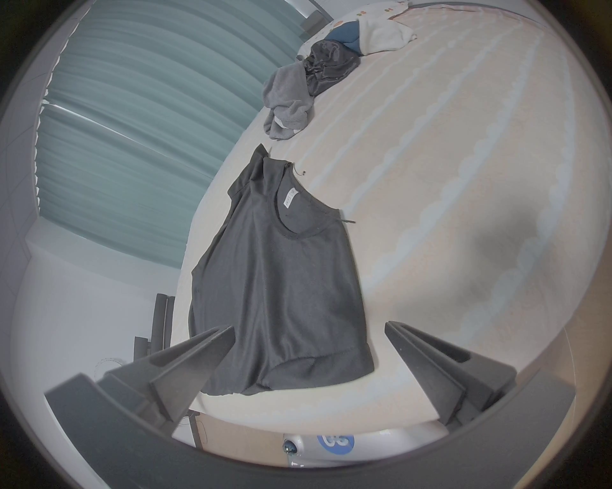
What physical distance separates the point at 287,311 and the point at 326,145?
246 millimetres

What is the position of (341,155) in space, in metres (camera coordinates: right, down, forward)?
(0.050, -0.124, 0.207)

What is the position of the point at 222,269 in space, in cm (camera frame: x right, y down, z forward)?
(-19.5, 5.8, 35.9)

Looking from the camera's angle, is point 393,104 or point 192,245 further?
point 192,245

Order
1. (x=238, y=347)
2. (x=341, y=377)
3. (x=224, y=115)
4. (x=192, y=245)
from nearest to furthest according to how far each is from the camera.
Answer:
(x=341, y=377) < (x=238, y=347) < (x=192, y=245) < (x=224, y=115)

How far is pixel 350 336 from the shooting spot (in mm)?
122

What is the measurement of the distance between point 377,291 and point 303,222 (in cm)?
12.6

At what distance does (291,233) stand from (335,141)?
157mm

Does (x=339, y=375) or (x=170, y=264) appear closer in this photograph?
(x=339, y=375)

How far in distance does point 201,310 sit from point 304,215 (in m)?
0.40

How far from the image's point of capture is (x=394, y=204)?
0.14 m

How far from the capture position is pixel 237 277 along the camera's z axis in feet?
0.96

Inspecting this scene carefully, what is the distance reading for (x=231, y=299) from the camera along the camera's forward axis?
0.28 m

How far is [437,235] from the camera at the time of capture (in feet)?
0.35

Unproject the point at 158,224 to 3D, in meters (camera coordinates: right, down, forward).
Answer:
(-1.741, -0.244, 1.546)

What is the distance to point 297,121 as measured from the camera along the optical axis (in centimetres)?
30.0

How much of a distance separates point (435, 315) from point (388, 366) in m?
0.05

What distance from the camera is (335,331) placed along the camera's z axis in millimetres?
133

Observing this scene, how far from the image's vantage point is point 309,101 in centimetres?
32.7

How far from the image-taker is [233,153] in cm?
88.8

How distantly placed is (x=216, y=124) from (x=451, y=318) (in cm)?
171.4

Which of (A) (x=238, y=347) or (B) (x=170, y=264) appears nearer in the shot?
(A) (x=238, y=347)

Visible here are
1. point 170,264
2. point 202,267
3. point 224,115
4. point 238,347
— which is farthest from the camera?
point 170,264
